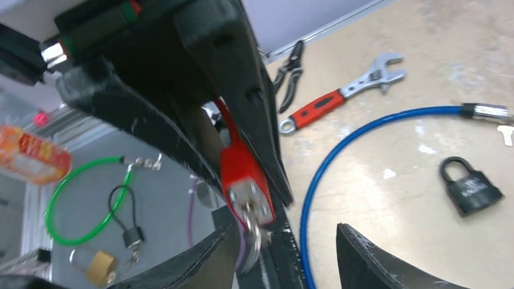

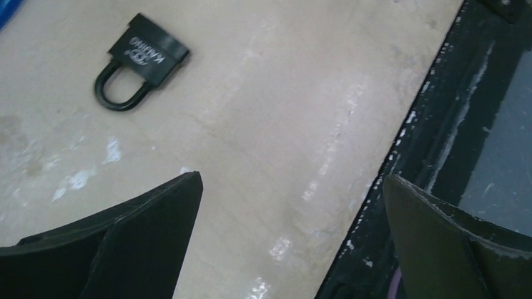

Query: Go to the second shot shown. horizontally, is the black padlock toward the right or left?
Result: left
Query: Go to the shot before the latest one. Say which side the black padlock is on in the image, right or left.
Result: right
